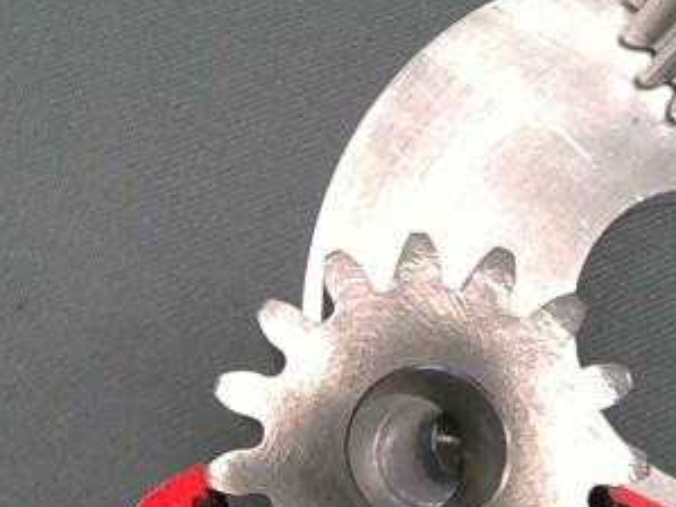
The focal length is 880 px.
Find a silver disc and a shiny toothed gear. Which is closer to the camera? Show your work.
Silver disc: pixel (516, 136), depth ~ 14.3 cm
Shiny toothed gear: pixel (430, 458), depth ~ 9.3 cm
Depths: 9.3 < 14.3
Answer: shiny toothed gear
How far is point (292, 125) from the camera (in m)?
0.147
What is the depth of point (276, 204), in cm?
14.4
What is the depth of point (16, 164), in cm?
14.0
